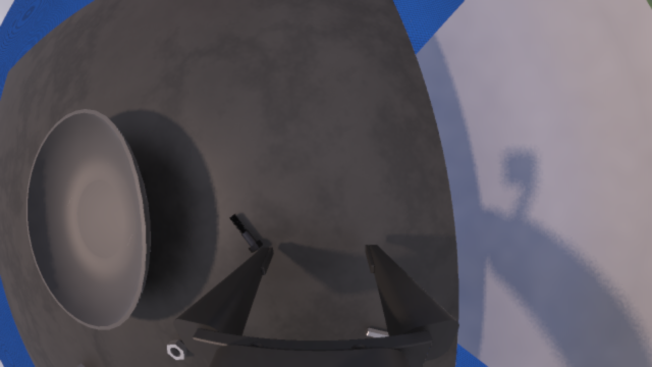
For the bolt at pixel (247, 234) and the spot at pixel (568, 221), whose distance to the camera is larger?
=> The spot at pixel (568, 221) is the farther one.
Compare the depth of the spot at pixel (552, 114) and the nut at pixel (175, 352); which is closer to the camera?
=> Looks like the nut at pixel (175, 352).
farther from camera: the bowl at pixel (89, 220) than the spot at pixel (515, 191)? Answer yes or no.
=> no
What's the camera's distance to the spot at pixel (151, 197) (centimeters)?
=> Estimated at 15.1 centimeters.
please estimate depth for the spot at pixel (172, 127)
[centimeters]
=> 15.8 centimeters, roughly.
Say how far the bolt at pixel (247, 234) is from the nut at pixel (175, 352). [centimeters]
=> They're about 13.5 centimeters apart.
